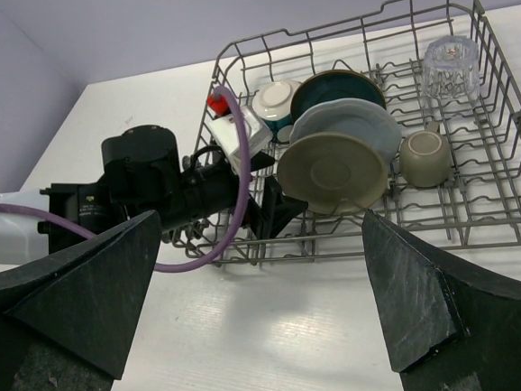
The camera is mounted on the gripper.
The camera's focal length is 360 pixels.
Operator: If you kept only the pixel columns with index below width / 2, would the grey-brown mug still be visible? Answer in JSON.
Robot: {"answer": "no"}
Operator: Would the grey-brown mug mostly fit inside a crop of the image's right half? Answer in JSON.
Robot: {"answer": "yes"}
